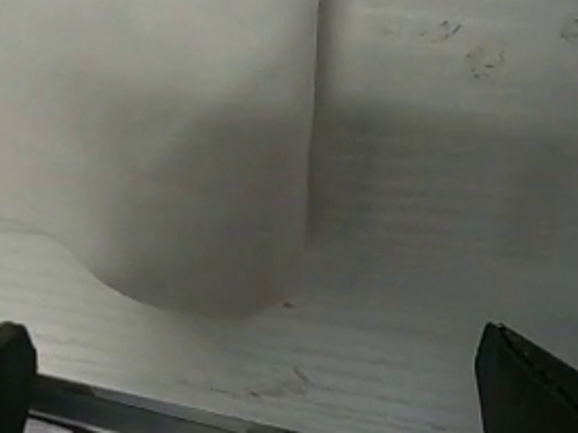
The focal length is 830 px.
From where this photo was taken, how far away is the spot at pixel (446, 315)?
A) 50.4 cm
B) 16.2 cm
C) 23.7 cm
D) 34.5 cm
B) 16.2 cm
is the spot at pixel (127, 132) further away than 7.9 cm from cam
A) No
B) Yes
B) Yes
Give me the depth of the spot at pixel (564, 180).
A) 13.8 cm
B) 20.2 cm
A) 13.8 cm
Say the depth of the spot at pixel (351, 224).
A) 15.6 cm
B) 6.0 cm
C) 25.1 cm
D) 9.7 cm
A) 15.6 cm
